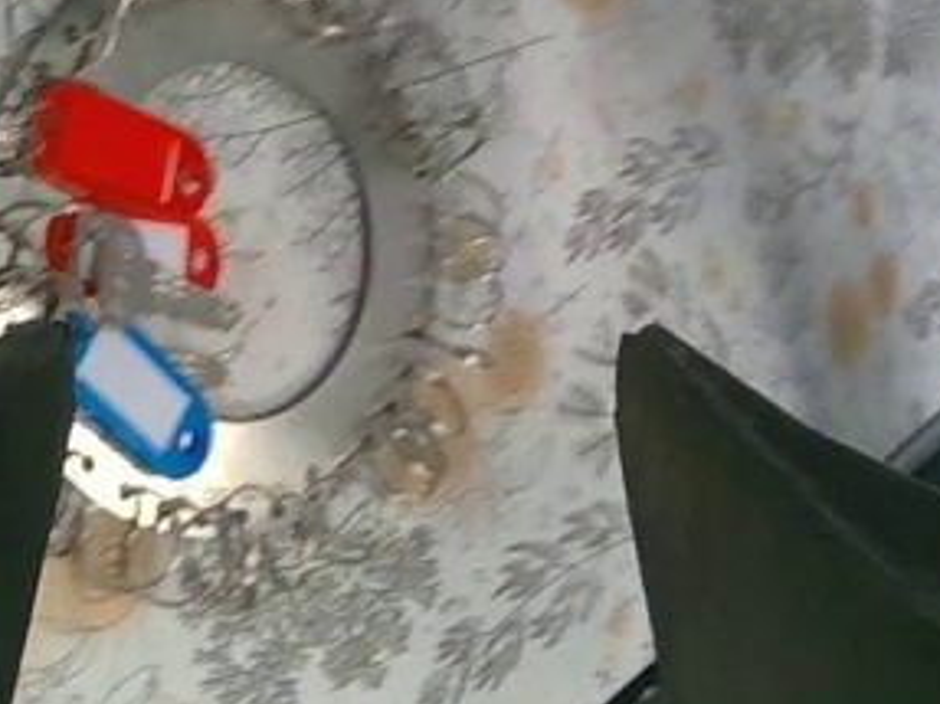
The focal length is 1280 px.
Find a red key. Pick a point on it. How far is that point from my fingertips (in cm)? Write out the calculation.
Where the fingertips would meet: at (335, 343), depth: about 14.9 cm
Red key: at (109, 152), depth: about 27.5 cm
Ahead = object depth - fingertip depth = 27.5 - 14.9 = 12.6 cm
Right of the fingertips: about -5.2 cm
Down from the fingertips: about -2.5 cm
Total distance = sqrt(ahead^2 + right^2 + down^2) = sqrt(12.6^2 + (-5.2)^2 + (-2.5)^2) = 13.9 cm
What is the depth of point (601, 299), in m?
0.412
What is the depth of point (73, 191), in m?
0.273
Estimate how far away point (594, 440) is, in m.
0.405
